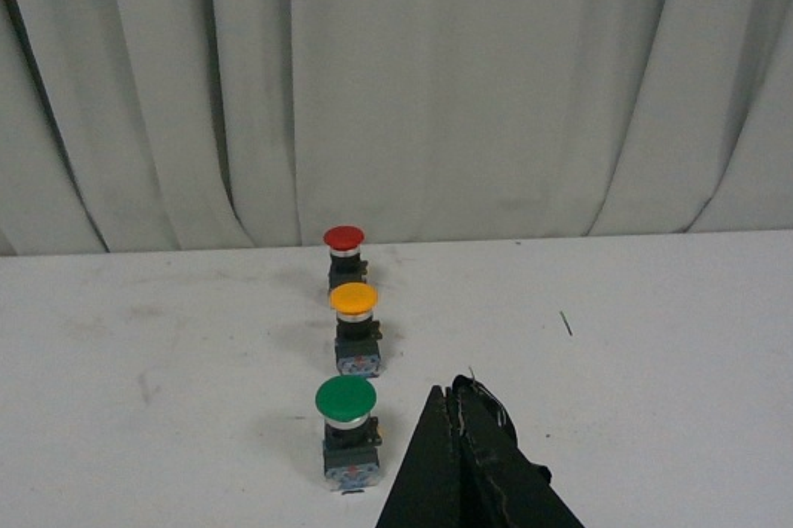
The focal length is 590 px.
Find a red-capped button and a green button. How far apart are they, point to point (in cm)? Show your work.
Red-capped button: at (342, 238), depth ≈ 55.0 cm
Green button: at (345, 397), depth ≈ 36.7 cm
Offset in the image plane ≈ 10.7 cm
Depth offset = 55.0 − 36.7 = 18.3 cm
Straight-line distance = √(offset in the image plane² + depth offset²) = √(10.7² + 18.3²) = 21.2 cm
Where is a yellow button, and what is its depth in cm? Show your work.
Location: (353, 298)
Edges: (331, 298), (377, 298)
Apparent size = 377 − 331 = 46 px
Physical size ≈ 3.6 cm
Depth = focal length × physical size ÷ apparent size = 590 × 3.6 ÷ 46 = 46.2 cm
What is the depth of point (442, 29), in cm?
53.9
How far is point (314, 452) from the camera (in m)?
0.428
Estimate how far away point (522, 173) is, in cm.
62.9
